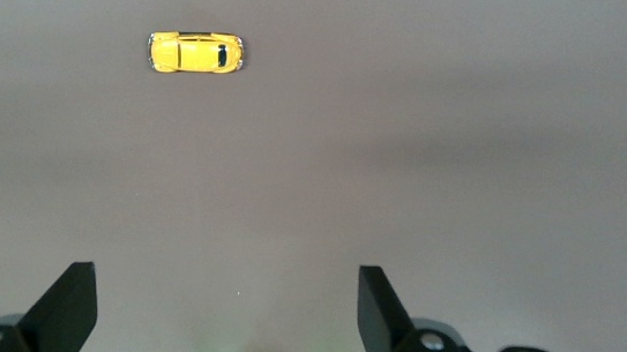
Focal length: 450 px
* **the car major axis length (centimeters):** 11.0
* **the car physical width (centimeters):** 4.5
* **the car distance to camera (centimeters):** 51.7
